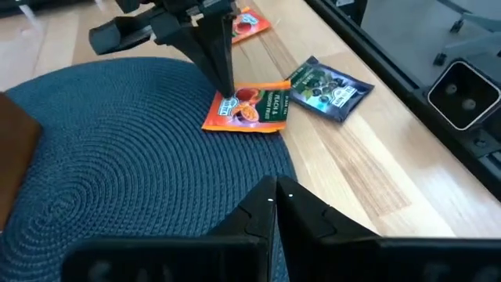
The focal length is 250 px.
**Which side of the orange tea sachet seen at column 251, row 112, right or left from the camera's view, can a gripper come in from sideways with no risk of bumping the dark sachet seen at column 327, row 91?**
left

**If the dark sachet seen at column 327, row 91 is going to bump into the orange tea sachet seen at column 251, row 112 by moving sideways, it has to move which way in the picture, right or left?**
left

